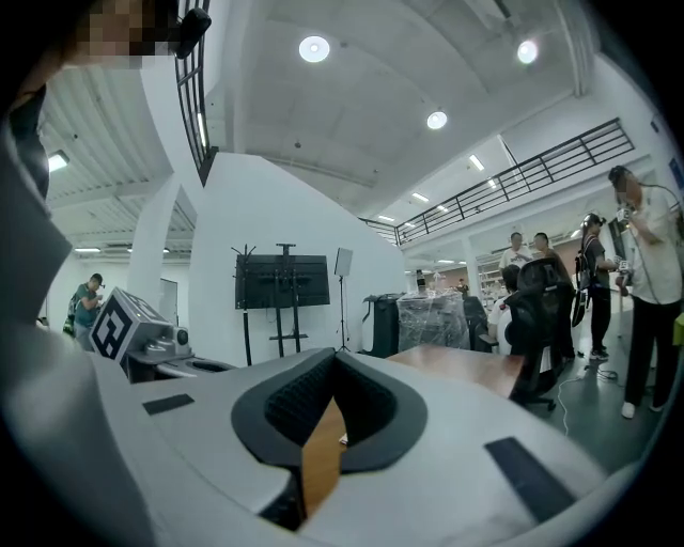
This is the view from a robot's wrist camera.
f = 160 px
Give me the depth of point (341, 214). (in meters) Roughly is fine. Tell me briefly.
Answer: I'd estimate 2.8 meters.
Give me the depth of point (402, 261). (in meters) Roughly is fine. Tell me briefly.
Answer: I'd estimate 3.3 meters.
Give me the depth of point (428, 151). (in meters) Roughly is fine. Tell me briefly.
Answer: I'd estimate 4.0 meters.
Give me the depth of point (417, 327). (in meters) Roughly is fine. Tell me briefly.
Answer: I'd estimate 1.4 meters.
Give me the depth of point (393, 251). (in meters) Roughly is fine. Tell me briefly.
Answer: I'd estimate 3.2 meters.
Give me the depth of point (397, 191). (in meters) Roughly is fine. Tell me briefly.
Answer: I'd estimate 5.5 meters.
